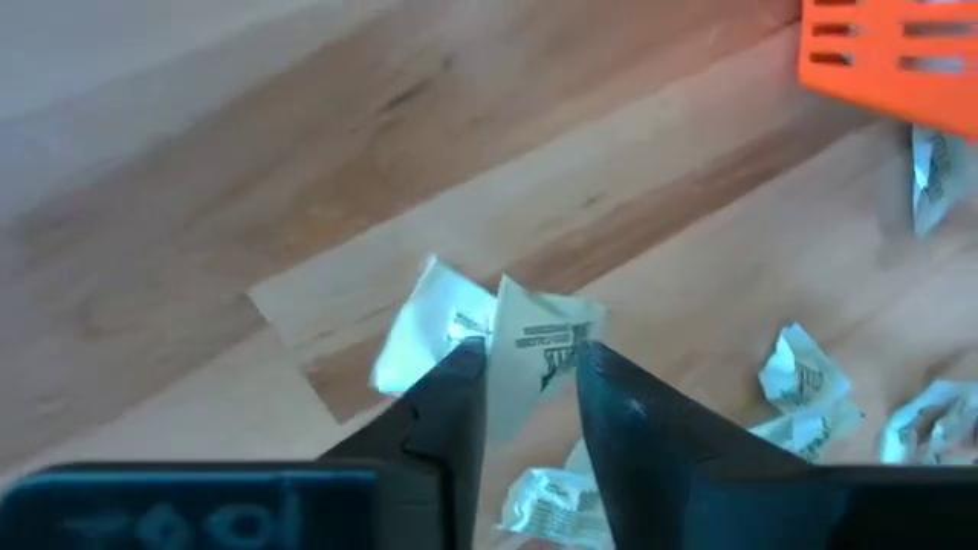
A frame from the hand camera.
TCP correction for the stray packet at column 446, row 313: 2.2 cm left, 0.4 cm up
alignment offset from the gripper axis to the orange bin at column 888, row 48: 8.2 cm right, 6.7 cm up
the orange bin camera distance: 11.4 cm
